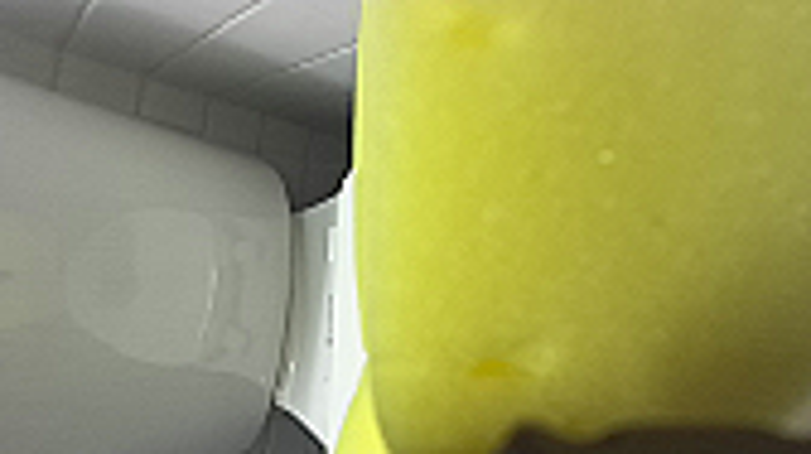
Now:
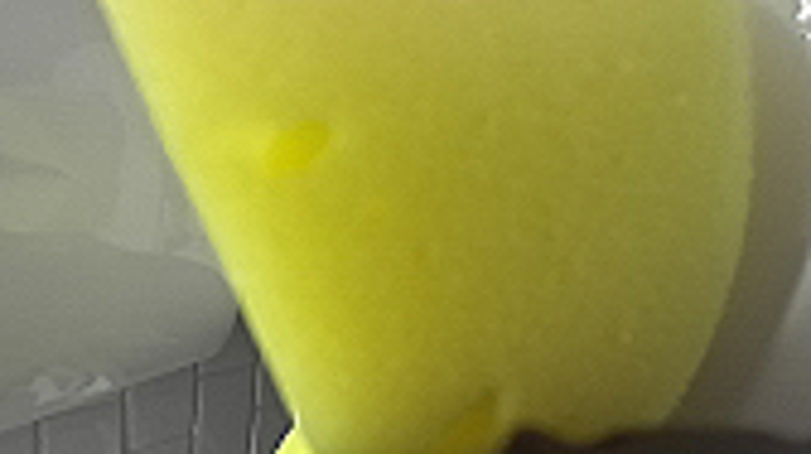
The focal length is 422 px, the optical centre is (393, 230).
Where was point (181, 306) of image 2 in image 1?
[240, 403]
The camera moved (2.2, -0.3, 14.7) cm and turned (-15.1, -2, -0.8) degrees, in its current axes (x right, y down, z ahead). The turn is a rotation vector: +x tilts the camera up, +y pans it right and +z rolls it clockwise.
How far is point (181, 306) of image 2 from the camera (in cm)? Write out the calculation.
Match in image 1: (240, 403)
Lens distortion: small
Corrected for the turn = (240, 403) rotated by (15.1, 2, 0.8) degrees = (265, 280)
Shift in x = 265 - 181 = 84 px
Pixels from centre = 265 - 393 = -128 px
Depth = (focal length * move right - pixels from centre * move ahead) / shift = (422 * 2.2 - (-128) * 14.7) / 84 = (928.4 - (-1881.6)) / 84 = 2810 / 84 = 33.5 cm
